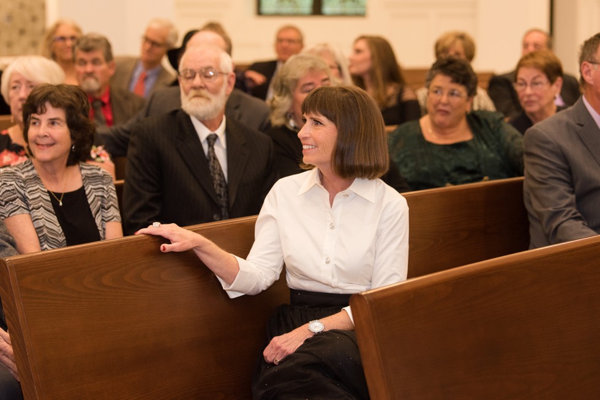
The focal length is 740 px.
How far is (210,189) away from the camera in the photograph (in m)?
3.16

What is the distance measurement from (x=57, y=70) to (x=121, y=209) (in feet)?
2.88

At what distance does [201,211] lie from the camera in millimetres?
3141

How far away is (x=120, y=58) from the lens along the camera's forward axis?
6.01 meters

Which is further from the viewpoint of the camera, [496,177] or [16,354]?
[496,177]

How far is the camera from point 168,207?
10.4 feet

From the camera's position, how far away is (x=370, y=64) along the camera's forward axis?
504 cm

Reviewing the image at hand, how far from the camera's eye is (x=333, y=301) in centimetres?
233

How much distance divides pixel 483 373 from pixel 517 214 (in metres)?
1.69

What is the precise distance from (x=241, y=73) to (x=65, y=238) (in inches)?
114

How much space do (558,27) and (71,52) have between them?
5.71 meters

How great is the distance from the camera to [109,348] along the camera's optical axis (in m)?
2.08

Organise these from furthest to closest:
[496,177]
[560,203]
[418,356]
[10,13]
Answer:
[10,13], [496,177], [560,203], [418,356]

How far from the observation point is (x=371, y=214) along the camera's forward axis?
7.61ft

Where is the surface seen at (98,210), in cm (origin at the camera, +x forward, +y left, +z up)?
(287, 79, -4)

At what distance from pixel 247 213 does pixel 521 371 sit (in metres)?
1.57

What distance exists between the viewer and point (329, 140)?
2.32 meters

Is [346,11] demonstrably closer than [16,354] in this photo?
No

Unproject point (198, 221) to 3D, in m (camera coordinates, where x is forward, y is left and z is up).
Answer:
(3.16, 0.44, -0.09)

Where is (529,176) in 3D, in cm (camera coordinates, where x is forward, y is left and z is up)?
(315, -98, 10)

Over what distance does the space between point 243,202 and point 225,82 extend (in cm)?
68

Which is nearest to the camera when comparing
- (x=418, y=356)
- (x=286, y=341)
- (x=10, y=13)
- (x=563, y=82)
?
(x=418, y=356)

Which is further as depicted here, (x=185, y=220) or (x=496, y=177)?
(x=496, y=177)
